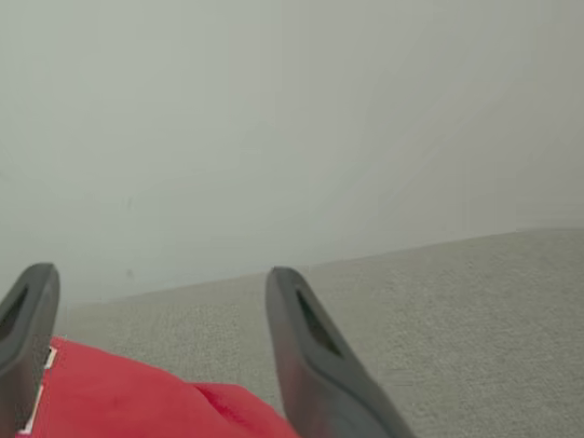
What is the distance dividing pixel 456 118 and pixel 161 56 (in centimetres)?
30.1

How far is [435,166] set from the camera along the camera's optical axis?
23.47 inches

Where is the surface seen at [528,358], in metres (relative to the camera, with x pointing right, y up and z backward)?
(0.114, -0.069, -0.295)

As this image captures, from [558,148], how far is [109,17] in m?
0.475

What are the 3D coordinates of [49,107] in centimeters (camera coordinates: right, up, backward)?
(-23.6, 11.0, -48.2)

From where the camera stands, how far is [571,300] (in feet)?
1.120

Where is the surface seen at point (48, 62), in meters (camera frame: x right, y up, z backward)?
(-0.230, 0.151, -0.468)

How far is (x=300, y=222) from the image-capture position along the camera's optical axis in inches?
22.87

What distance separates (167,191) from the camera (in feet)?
1.753

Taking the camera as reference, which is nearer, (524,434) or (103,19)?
(524,434)

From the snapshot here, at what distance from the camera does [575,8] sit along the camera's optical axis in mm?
560

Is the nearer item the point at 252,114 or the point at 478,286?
the point at 478,286

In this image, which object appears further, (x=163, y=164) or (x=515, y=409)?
(x=163, y=164)

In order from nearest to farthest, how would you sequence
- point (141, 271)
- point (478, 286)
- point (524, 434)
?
point (524, 434) < point (478, 286) < point (141, 271)

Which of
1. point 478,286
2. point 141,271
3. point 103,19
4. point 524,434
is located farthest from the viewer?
point 141,271

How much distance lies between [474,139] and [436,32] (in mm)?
119

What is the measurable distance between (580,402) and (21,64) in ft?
1.596

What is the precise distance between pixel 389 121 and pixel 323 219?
0.391 feet

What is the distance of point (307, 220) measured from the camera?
1.909 feet

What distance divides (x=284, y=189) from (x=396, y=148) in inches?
4.76

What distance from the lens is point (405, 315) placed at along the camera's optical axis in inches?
13.23

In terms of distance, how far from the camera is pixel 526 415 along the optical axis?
0.259m

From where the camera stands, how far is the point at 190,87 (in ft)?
1.647
